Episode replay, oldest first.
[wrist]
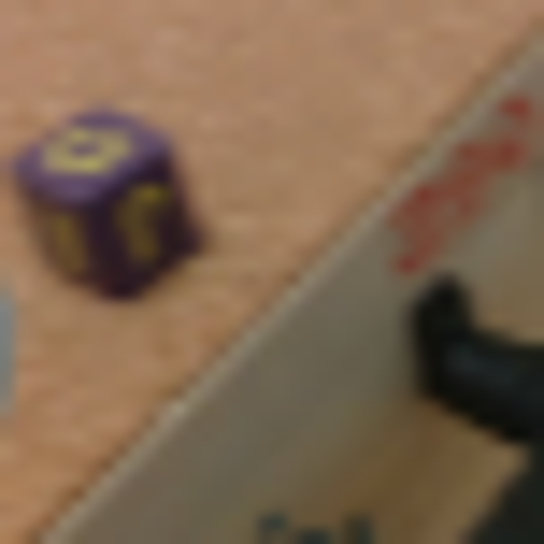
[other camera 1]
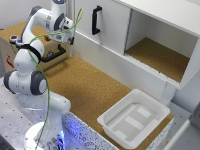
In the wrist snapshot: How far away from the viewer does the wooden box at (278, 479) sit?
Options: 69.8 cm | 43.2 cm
43.2 cm
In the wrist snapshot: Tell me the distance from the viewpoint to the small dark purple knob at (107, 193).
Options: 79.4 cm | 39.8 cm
39.8 cm
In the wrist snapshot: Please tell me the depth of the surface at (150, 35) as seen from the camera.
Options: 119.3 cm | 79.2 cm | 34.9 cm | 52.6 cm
52.6 cm
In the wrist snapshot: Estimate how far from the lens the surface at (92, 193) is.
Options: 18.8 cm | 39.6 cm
39.6 cm
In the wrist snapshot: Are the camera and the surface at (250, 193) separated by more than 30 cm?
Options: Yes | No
Yes
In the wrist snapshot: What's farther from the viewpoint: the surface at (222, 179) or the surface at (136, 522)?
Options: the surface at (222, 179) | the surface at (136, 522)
the surface at (222, 179)
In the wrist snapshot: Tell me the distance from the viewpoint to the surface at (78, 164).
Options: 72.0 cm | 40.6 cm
40.6 cm
